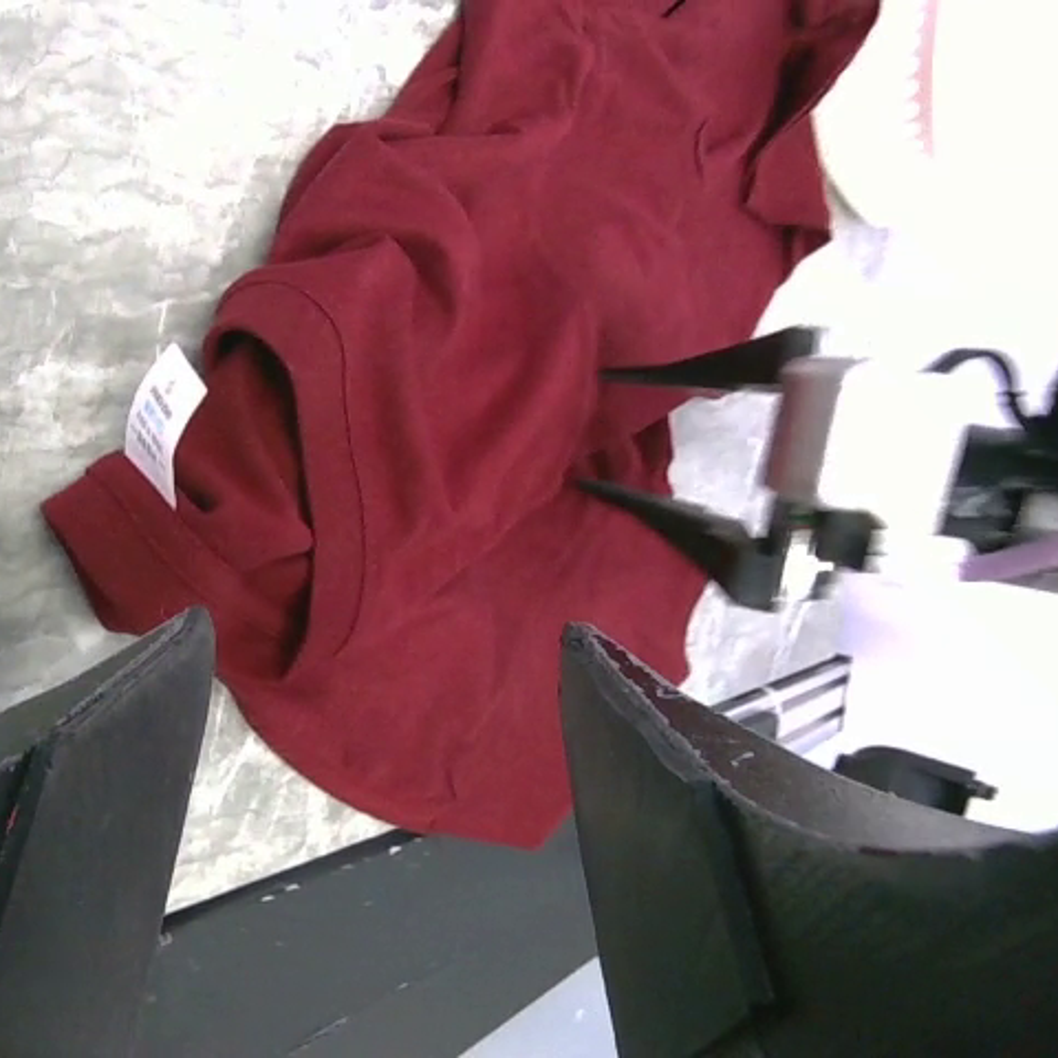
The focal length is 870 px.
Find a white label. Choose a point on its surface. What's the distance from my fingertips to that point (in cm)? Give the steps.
Where the fingertips would meet: pixel (383, 637), depth ≈ 14.9 cm
White label: pixel (168, 397), depth ≈ 20.9 cm
Forward = object depth - fingertip depth = 20.9 - 14.9 = 6.0 cm
Right of the fingertips ≈ -5.5 cm
Down from the fingertips ≈ -5.1 cm
Total distance = sqrt(forward^2 + right^2 + down^2) = sqrt(6.0^2 + (-5.5)^2 + (-5.1)^2) = 9.6 cm
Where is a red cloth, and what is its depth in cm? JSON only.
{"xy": [585, 188], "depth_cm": 36.5}
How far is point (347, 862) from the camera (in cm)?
32.9
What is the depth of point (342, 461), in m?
0.25
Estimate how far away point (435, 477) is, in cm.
26.4
